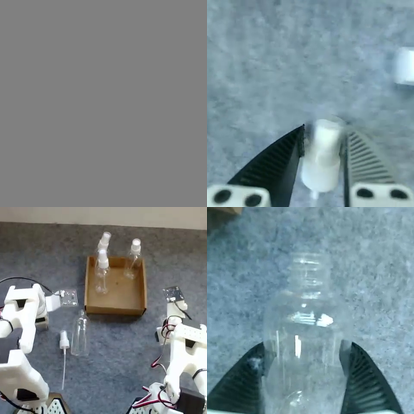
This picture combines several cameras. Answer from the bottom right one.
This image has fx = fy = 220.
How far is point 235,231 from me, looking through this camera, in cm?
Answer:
12.3
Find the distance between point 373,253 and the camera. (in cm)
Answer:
13.0
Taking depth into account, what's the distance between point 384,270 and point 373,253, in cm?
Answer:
1.2
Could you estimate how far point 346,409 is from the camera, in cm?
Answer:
8.3
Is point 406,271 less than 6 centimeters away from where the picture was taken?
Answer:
no
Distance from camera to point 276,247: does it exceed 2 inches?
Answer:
yes
